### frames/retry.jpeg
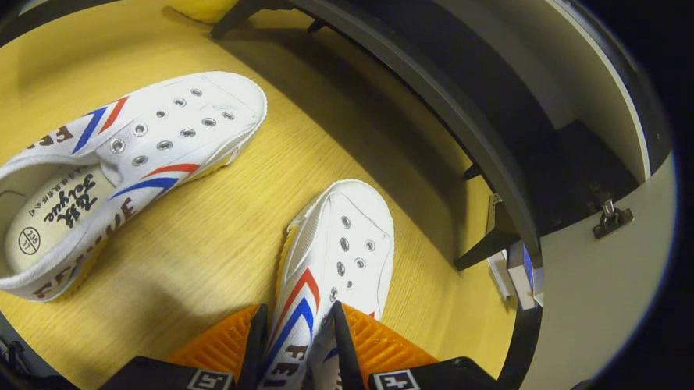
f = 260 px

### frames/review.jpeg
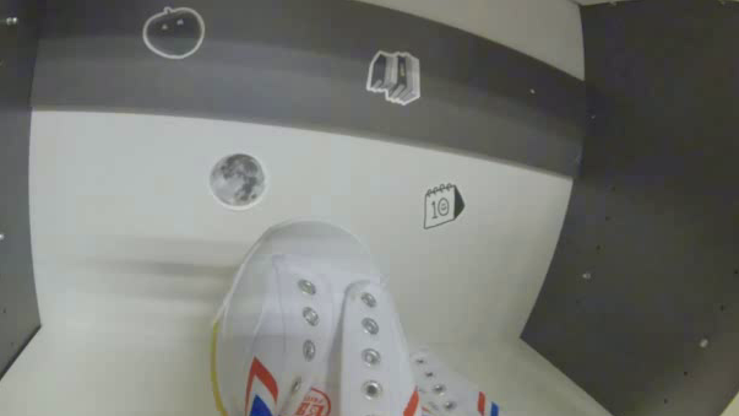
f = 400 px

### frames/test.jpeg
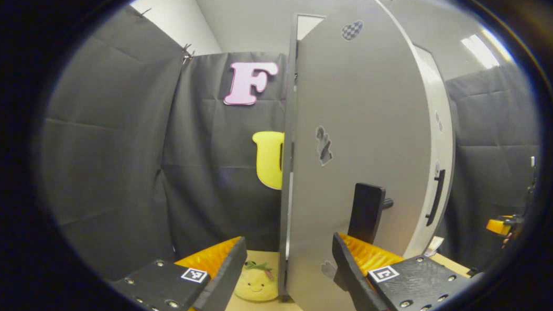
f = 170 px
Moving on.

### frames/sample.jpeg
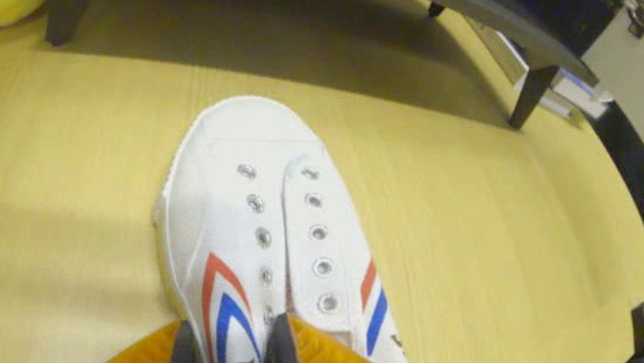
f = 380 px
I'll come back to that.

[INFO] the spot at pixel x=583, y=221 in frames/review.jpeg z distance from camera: 40.8 centimetres.
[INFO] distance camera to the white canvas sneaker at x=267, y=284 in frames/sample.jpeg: 14.3 centimetres.
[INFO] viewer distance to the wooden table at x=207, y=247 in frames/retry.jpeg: 11.5 centimetres.
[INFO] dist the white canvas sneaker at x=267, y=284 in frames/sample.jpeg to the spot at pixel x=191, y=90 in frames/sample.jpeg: 16.5 centimetres.
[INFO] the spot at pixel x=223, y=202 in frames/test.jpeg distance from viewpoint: 92.7 centimetres.
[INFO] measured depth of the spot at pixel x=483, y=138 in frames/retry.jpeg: 21.2 centimetres.
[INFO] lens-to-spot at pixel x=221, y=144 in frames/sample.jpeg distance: 17.5 centimetres.
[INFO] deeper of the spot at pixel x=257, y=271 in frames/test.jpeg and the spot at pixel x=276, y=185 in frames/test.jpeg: The spot at pixel x=276, y=185 in frames/test.jpeg.
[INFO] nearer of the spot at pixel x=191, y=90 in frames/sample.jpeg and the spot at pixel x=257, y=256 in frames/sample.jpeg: The spot at pixel x=257, y=256 in frames/sample.jpeg.
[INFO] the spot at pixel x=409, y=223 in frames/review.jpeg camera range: 36.3 centimetres.
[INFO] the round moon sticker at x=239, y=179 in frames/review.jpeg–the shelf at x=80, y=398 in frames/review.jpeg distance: 23.8 centimetres.
